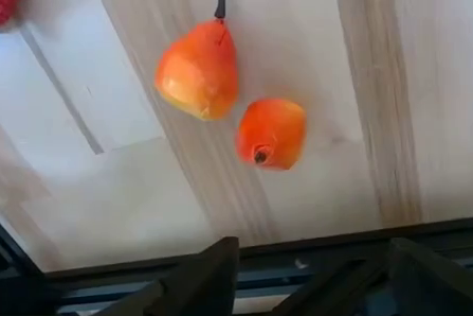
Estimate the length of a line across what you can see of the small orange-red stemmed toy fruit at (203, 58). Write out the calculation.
Real size: about 2.7 cm
Edge pixels: (183, 37), (236, 94)
Size in the image = sqrt((236 - 183)^2 + (94 - 37)^2) = 78 px
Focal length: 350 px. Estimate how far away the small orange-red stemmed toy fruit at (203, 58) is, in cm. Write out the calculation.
Distance from the camera = focal length * real size / size in the image = 350 * 2.7 / 78 = 12.1 cm
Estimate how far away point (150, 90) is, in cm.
15.3
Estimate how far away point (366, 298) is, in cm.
14.6
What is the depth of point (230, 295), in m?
0.094
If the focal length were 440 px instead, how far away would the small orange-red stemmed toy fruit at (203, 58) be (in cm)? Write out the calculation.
Distance from the camera = focal length * real size / size in the image = 440 * 2.7 / 78 = 15.2 cm
